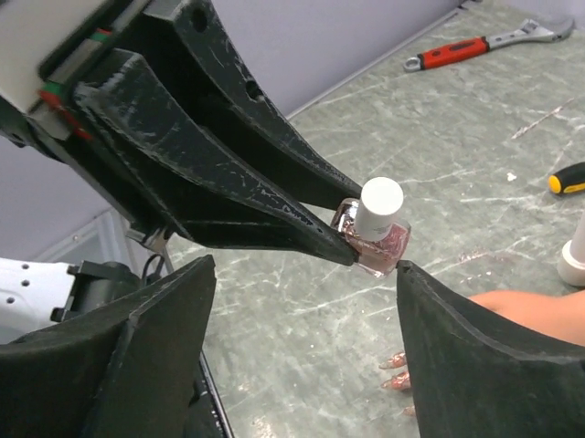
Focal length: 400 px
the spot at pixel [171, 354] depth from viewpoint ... 0.11 meters
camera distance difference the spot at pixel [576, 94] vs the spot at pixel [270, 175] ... 0.32 meters
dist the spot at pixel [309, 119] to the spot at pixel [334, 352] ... 0.39 meters
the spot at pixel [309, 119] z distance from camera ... 0.67 meters
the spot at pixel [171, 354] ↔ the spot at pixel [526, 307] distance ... 0.34 meters
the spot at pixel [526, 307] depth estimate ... 0.34 meters
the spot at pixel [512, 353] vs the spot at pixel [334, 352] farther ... The spot at pixel [334, 352]
